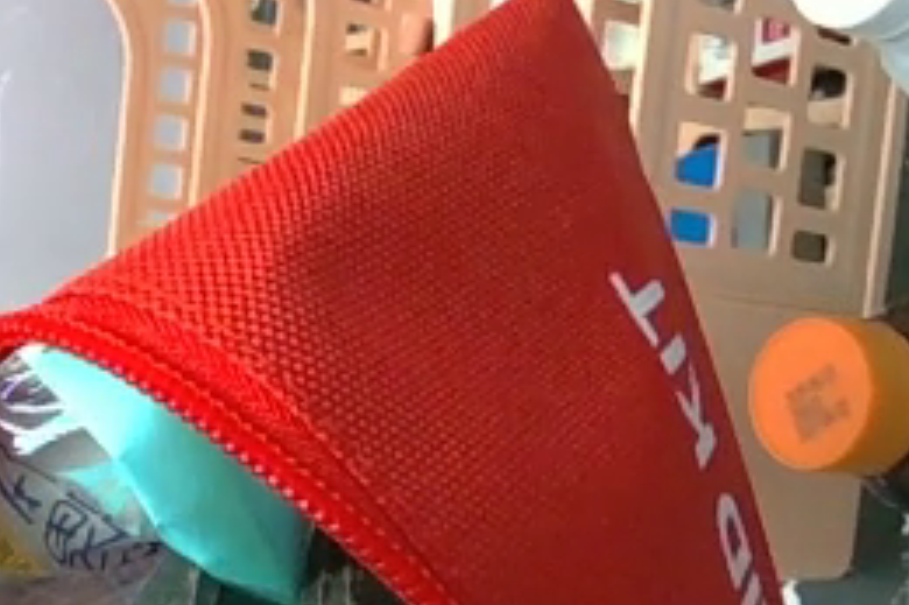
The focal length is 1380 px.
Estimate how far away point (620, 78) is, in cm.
41.1
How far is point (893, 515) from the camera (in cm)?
34.9
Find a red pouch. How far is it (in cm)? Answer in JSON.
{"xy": [431, 319], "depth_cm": 13.4}
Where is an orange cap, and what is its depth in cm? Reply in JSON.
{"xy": [844, 386], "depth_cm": 24.4}
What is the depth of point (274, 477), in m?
0.117
